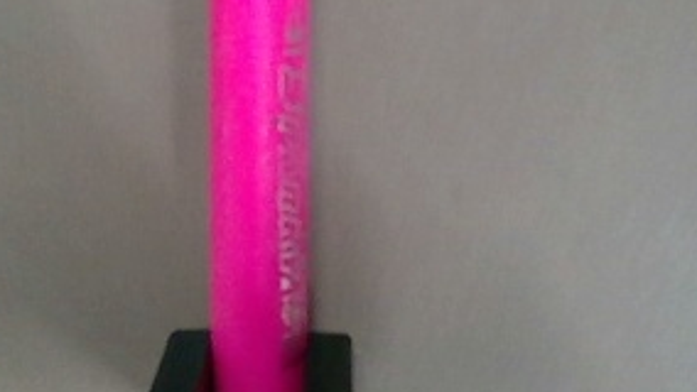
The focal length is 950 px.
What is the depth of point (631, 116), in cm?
16.2
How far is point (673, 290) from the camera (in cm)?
16.5
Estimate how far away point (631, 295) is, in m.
0.165
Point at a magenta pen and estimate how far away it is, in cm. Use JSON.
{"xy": [261, 180], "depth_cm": 13.9}
